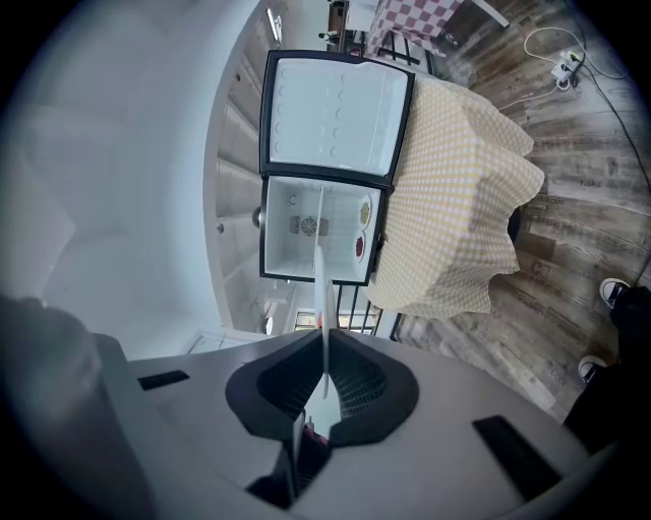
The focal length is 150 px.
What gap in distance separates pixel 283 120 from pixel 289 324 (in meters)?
4.58

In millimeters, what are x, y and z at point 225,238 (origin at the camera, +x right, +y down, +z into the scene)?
(-2417, -467, 3191)

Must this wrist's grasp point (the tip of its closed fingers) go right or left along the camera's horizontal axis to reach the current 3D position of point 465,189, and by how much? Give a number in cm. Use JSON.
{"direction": "right", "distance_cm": 26.7}

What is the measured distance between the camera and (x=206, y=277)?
4.662ft

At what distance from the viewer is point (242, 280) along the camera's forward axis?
144.96 inches

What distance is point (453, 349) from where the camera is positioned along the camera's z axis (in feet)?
2.88

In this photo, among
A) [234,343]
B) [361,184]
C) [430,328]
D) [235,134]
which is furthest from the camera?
[235,134]

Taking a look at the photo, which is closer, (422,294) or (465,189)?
(465,189)

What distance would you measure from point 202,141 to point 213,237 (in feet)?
3.17

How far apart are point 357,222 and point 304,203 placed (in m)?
0.28

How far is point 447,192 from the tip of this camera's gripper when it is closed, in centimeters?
36.5

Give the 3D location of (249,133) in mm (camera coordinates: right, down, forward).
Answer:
(-2157, -3416, 3248)

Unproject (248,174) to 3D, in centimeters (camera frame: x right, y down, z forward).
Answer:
(-233.7, -246.3, 387.9)

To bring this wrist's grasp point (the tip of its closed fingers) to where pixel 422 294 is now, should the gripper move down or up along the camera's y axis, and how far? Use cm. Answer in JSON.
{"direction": "down", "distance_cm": 3.8}

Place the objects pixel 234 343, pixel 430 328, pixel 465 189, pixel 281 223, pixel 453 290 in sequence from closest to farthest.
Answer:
pixel 465 189 → pixel 453 290 → pixel 281 223 → pixel 430 328 → pixel 234 343

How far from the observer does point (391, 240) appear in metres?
0.54

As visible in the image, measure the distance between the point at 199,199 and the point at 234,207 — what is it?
9.398ft

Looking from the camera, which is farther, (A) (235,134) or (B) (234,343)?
(A) (235,134)

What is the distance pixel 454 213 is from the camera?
10.03 inches

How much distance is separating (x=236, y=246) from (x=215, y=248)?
2.53 m

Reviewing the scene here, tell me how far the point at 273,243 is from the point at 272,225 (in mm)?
77

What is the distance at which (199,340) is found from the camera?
1.33 m

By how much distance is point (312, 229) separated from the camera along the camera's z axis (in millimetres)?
754

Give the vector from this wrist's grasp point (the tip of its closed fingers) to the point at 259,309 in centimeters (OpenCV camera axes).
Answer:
(-207.5, 150.4, 420.1)

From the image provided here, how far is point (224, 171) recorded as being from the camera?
2891 mm

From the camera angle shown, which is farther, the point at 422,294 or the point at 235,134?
the point at 235,134

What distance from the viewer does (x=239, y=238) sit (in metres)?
3.81
